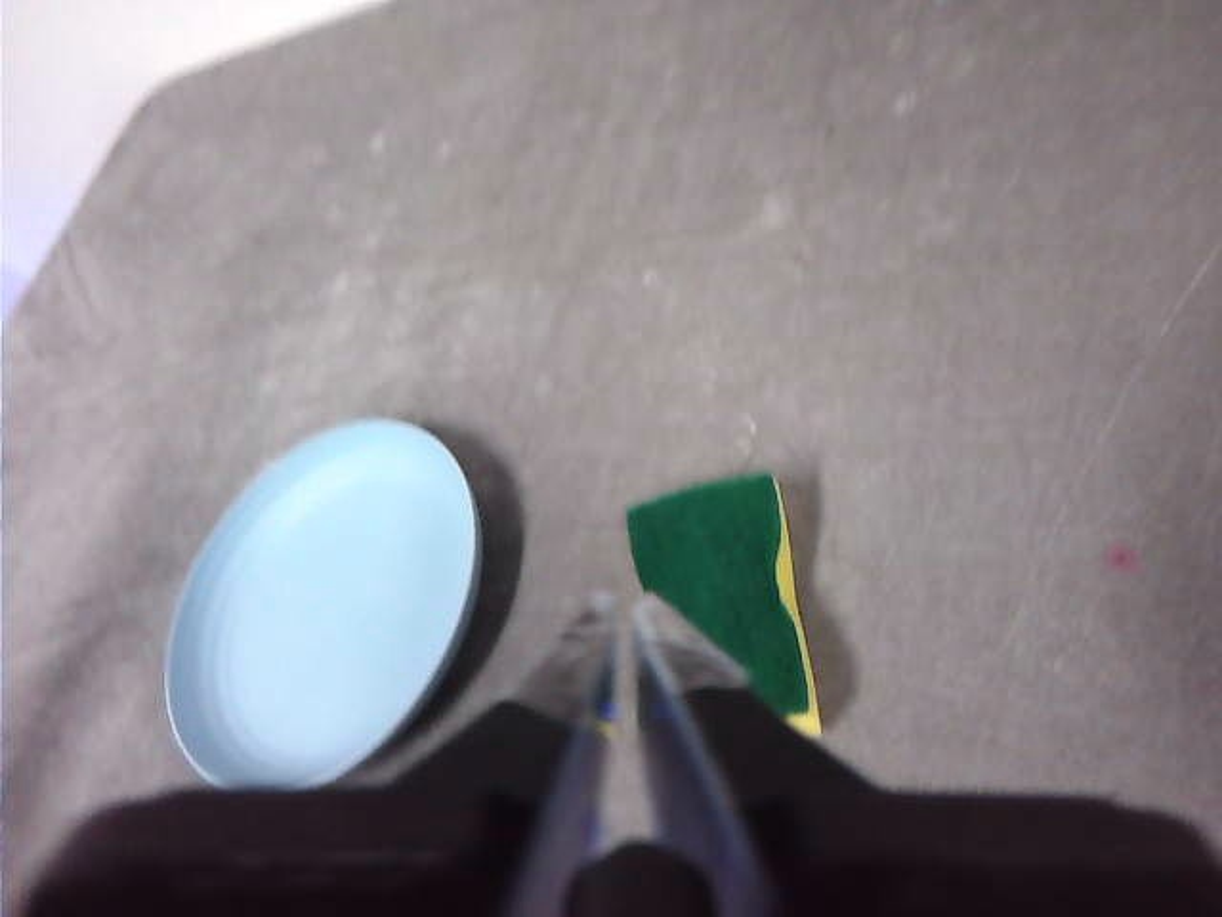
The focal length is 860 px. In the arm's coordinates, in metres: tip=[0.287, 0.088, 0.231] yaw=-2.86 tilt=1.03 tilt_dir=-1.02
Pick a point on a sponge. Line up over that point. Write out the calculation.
Sponge: pixel (736, 575)
Going straight down, the gripper lands at: (877, 861)
Gap right in the picture ~ -0.033 m
Gap up in the picture ~ 0.100 m
Picture right, in the arm's axes = (cos(yaw), sin(yaw)) = (cos(-2.86), sin(-2.86)) = (-0.961, -0.278)
Picture up, in the arm's axes = (-sin(yaw), cos(yaw)) = (0.278, -0.961)
Move = gap right * picture right + gap up * picture up = -0.033 * (-0.961, -0.278) + 0.100 * (0.278, -0.961) = (0.060, -0.087) m
Goal = tip + move = (0.287, 0.088) + (0.060, -0.087) = (0.347, 0.001) m
Length of the move = sqrt(0.060**2 + (-0.087)**2) = 0.106 m
Lined up already (within 0.02 m)? 0.106 >= 0.02, so no
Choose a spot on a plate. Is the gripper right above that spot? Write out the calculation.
Plate: pixel (321, 598)
Going straight down, the gripper lands at: (877, 861)
Gap right in the picture ~ -0.272 m
Gap up in the picture ~ 0.146 m
Picture right, in the arm's axes = (cos(yaw), sin(yaw)) = (cos(-2.86), sin(-2.86)) = (-0.961, -0.278)
Picture up, in the arm's axes = (-sin(yaw), cos(yaw)) = (0.278, -0.961)
Move = gap right * picture right + gap up * picture up = -0.272 * (-0.961, -0.278) + 0.146 * (0.278, -0.961) = (0.302, -0.065) m
Goal = tip + move = (0.287, 0.088) + (0.302, -0.065) = (0.589, 0.023) m
Length of the move = sqrt(0.302**2 + (-0.065)**2) = 0.309 m
Lined up (within 0.02 m)? 0.309 >= 0.02, so no
